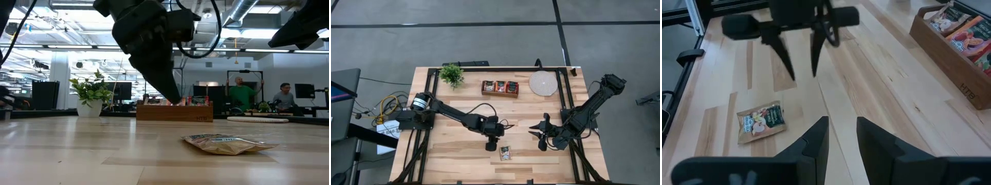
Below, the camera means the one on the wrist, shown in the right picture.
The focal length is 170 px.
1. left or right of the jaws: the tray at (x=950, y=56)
right
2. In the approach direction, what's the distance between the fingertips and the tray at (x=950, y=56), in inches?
8.8
